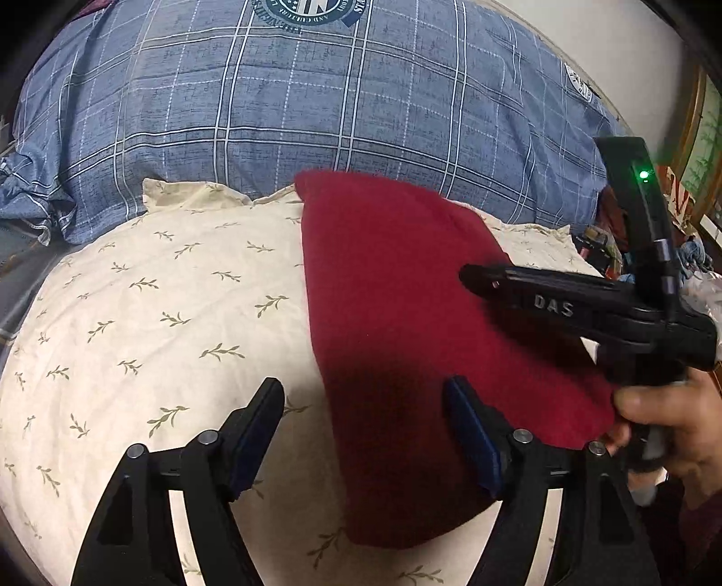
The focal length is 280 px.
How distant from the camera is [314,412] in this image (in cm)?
13.2

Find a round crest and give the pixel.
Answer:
(307, 7)

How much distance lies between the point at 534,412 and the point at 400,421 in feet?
0.228

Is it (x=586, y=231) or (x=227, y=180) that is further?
(x=586, y=231)

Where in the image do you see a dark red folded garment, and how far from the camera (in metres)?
(406, 325), 0.130 metres

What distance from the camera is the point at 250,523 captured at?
0.285 ft

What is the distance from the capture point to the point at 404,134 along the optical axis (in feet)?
0.984

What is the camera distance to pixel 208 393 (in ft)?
0.412

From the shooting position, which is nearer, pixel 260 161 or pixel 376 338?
pixel 376 338

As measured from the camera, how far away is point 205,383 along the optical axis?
0.129 metres

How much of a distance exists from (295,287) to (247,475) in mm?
138

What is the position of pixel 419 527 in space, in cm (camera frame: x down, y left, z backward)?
(8.1, -2.1, -7.8)

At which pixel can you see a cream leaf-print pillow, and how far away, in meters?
(158, 325), 0.148 meters

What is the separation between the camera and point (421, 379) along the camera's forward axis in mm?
114

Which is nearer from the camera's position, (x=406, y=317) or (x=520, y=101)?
(x=406, y=317)

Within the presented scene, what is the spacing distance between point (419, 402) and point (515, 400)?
50 millimetres

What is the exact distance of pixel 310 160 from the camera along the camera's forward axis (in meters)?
0.286

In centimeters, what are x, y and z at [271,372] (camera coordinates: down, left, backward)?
(3.5, 5.0, -14.2)

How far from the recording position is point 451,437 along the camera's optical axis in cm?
9.9

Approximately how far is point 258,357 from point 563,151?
22.95 inches
